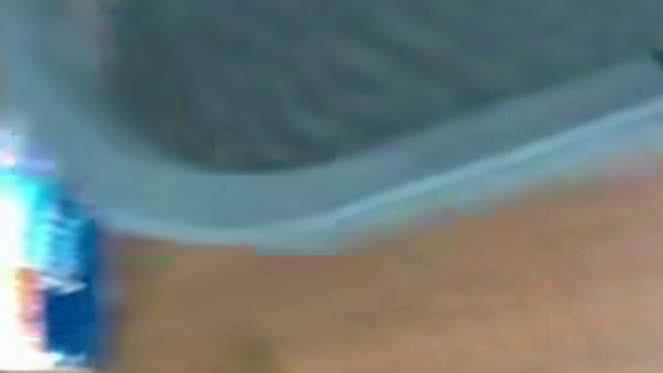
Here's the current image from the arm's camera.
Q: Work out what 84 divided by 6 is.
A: 84 divided by 6 is 14.
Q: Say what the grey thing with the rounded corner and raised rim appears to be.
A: It looks like part of a grey tray or shallow container, though the photo is too blurry to be certain.
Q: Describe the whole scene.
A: A blurry close-up shows the rounded corner of a grey, rimmed object with a darker interior, resting on a brown, wood-like surface. At the left edge, a shiny item in blue and white with a touch of orange-red is partly in view.
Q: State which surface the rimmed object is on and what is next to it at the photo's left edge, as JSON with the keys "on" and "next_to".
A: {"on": "brown wood-like surface", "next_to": "shiny blue and white item"}
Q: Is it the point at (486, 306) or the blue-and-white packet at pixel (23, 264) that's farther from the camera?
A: point at (486, 306)
